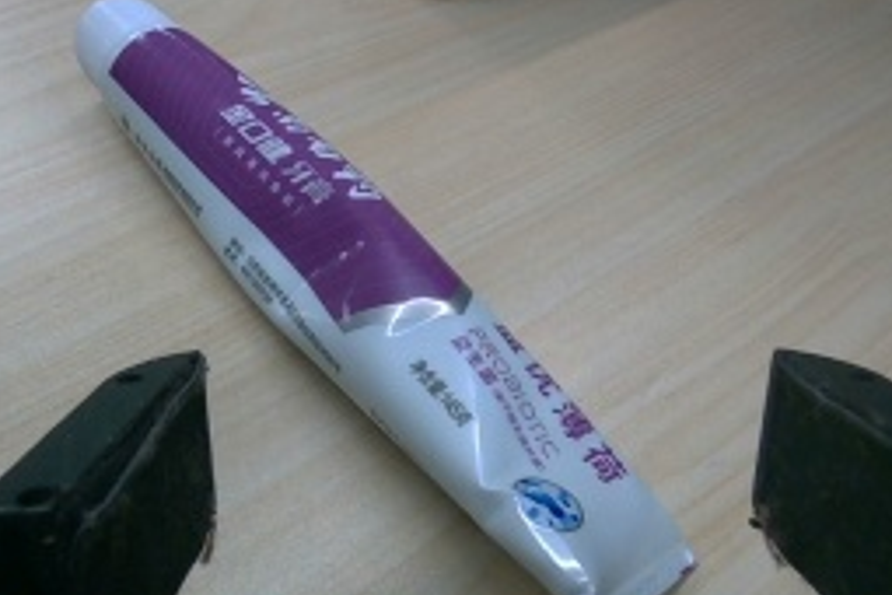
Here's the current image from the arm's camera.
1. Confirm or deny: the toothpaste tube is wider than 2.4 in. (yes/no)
no
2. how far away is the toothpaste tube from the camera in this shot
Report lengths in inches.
6.2 in
